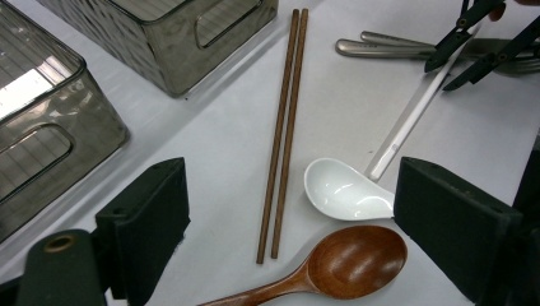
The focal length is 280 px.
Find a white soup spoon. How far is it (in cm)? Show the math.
Pixel: (344, 190)
Endpoints: (306, 170), (381, 218)
Apparent size = sqrt((381 - 306)^2 + (218 - 170)^2) = 89 px
Actual size: about 6.2 cm
Depth = focal length * actual size / apparent size = 280 * 6.2 / 89 = 19.5 cm
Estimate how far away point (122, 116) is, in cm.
22.8
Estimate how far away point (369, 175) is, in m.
0.22
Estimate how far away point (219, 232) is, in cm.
19.1
